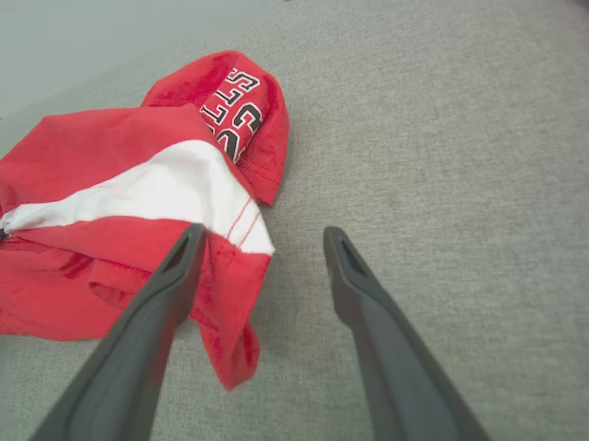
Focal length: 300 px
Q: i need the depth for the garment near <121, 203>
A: The estimated depth of the garment near <121, 203> from the camera is 14.9 centimeters.
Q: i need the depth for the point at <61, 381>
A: The estimated depth of the point at <61, 381> from the camera is 17.0 centimeters.
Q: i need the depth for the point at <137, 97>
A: The estimated depth of the point at <137, 97> from the camera is 29.6 centimeters.
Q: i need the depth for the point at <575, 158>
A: The estimated depth of the point at <575, 158> from the camera is 14.1 centimeters.
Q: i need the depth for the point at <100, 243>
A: The estimated depth of the point at <100, 243> from the camera is 14.5 centimeters.
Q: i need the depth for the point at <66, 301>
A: The estimated depth of the point at <66, 301> from the camera is 17.0 centimeters.
